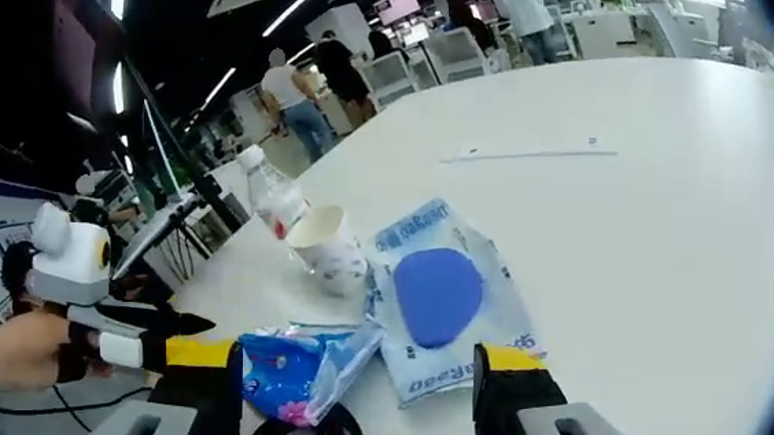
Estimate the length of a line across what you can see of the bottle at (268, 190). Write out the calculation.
True span ≈ 5.4 cm
Endpoints: (252, 205), (286, 175)
Apparent span = √((286 - 252)² + (205 - 175)²) = 45 px
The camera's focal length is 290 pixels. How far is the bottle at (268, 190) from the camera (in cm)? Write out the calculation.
Distance = focal length · true span / apparent span = 290 · 5.4 / 45 = 34.8 cm
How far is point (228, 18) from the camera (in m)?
3.159
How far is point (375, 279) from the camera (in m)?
0.294
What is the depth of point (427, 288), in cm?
24.9
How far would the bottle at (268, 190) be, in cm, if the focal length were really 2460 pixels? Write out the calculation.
Distance = focal length · true span / apparent span = 2460 · 5.4 / 45 = 295.2 cm
